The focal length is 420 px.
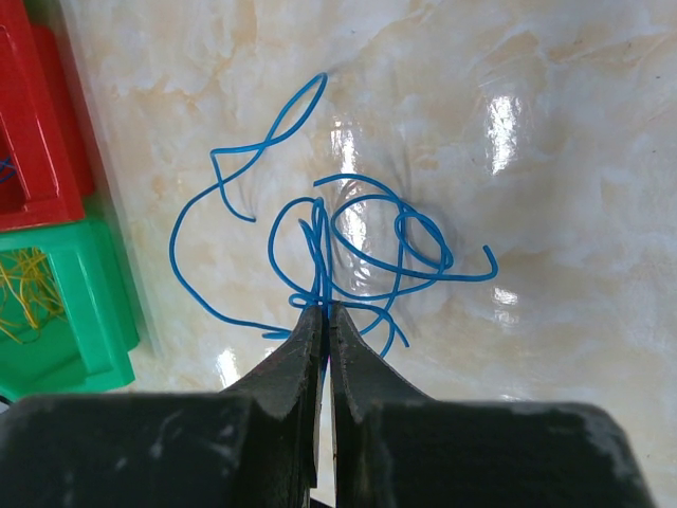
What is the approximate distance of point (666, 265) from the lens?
4.91 inches

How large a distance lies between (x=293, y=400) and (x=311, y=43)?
0.142 m

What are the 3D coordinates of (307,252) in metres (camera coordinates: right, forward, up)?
(-0.015, 0.200, 0.003)

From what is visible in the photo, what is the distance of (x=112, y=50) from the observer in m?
0.225

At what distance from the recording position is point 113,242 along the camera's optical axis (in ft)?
0.965

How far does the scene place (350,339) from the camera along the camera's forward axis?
0.357 ft

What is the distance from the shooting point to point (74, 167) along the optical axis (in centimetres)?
25.9

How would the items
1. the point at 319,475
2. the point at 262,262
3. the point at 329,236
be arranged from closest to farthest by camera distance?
the point at 319,475 → the point at 329,236 → the point at 262,262

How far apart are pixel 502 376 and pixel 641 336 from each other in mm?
51

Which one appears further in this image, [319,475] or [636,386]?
[636,386]

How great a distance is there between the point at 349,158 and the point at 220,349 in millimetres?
162

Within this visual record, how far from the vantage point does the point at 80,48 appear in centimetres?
23.9

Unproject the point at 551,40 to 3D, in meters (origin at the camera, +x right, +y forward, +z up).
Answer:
(0.063, 0.121, 0.064)

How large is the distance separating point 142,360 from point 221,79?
24.1cm

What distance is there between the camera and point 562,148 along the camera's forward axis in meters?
0.129

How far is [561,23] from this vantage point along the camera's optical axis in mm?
119

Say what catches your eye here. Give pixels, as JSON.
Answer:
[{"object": "blue cable", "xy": [319, 249]}]

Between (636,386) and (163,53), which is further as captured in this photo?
(163,53)
